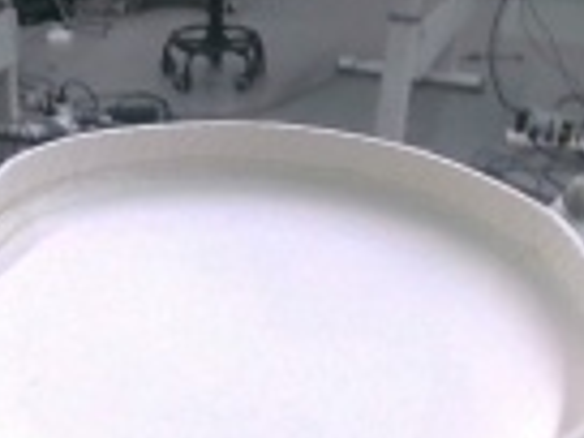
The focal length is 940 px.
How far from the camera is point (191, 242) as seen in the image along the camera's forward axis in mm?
92

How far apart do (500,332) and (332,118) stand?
2.906 meters

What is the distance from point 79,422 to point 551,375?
3.9 centimetres

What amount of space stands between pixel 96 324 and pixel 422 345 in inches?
1.10

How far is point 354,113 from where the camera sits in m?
3.028

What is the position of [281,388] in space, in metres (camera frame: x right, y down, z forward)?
(-0.001, 0.013, 0.074)

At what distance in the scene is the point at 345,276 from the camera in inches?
3.56

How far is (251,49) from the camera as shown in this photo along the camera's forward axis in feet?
10.759

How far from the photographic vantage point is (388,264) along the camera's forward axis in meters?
0.093

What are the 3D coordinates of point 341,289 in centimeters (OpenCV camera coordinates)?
(0.4, 0.7, 8.8)

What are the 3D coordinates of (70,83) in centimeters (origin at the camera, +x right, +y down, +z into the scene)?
(-72.5, -44.1, 303.0)

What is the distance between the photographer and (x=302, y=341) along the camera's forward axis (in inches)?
3.15

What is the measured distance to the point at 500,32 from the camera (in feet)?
11.758

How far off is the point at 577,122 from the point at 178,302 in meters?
2.941

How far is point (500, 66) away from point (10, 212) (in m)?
3.427

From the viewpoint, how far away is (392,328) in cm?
8.3

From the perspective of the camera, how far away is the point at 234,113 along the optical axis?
297.8 centimetres
